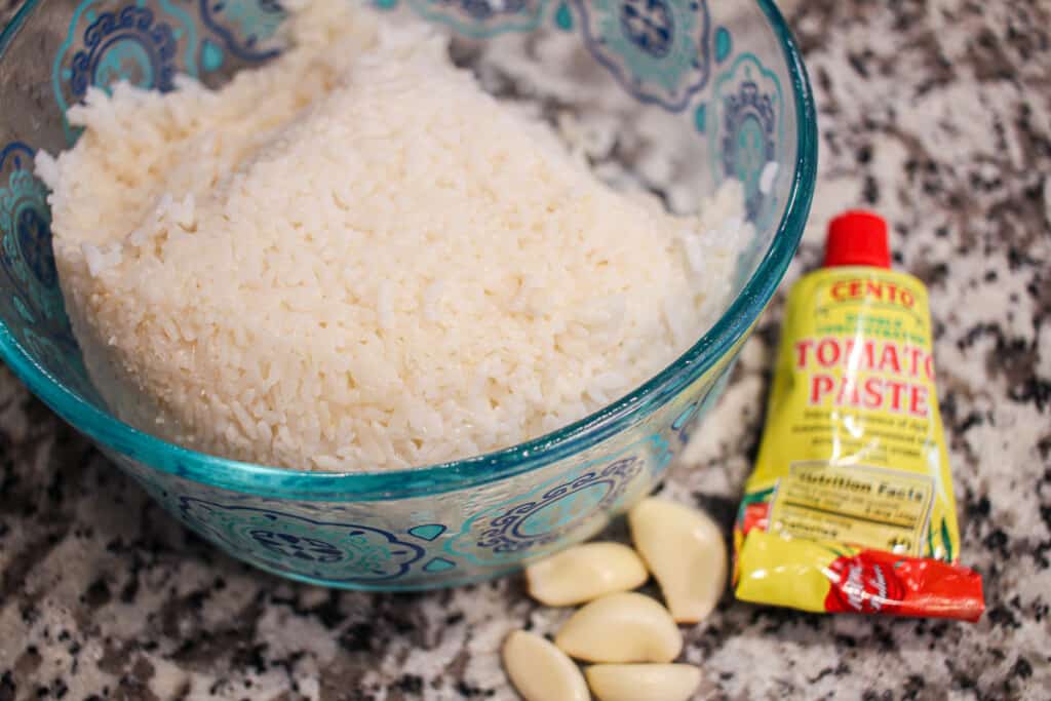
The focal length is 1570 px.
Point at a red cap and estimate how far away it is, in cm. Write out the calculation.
Location: (858, 241)
Endpoints: (825, 241), (886, 241)
Size in the image = 886 - 825 = 61 px
Real size ~ 1.7 cm
Depth = focal length * real size / size in the image = 1570 * 1.7 / 61 = 43.8 cm
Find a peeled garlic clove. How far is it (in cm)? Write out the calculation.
Location: (682, 555)
Endpoints: (652, 497), (709, 613)
Size in the image = sqrt((709 - 652)**2 + (613 - 497)**2) = 129 px
Real size ~ 3.4 cm
Depth = focal length * real size / size in the image = 1570 * 3.4 / 129 = 41.4 cm
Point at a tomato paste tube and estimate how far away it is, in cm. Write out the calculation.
Location: (854, 451)
Endpoints: (854, 215), (857, 612)
Size in the image = sqrt((857 - 854)**2 + (612 - 215)**2) = 397 px
Real size ~ 10.6 cm
Depth = focal length * real size / size in the image = 1570 * 10.6 / 397 = 41.9 cm
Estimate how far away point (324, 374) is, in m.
0.37
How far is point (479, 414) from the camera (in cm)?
37.4
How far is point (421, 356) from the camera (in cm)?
37.4
